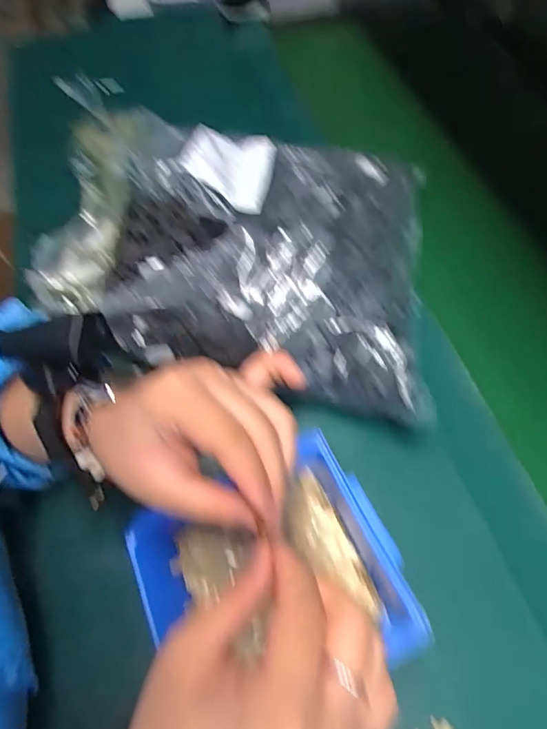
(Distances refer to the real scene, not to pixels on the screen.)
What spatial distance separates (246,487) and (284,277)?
171 millimetres

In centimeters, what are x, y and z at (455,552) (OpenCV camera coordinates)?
(12.5, 13.0, 31.9)

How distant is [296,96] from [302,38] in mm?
81

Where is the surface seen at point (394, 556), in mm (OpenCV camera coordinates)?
(66, 105, 252)

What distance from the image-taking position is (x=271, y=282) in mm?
330

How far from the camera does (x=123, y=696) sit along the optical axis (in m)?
0.275

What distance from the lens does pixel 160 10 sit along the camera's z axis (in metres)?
0.700

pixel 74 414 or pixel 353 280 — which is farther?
pixel 353 280

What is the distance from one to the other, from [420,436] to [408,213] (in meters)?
0.188

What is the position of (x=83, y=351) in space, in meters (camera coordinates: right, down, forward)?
(-0.109, -0.007, 0.266)

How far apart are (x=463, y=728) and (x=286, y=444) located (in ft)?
0.688

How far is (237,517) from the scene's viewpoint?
0.729ft

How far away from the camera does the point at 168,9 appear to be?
2.295 ft

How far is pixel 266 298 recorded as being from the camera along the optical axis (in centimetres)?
33.1

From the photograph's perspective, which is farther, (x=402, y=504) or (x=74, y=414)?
(x=402, y=504)

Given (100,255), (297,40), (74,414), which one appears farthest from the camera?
(297,40)

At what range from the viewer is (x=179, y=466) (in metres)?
0.227

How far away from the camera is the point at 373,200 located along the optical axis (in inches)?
14.12

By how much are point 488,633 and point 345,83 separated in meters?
0.644

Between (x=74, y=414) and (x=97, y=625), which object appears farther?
(x=97, y=625)

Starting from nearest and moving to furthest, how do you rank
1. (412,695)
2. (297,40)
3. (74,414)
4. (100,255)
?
(74,414), (412,695), (100,255), (297,40)

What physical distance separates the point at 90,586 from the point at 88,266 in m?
0.249

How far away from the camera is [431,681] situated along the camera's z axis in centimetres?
29.3
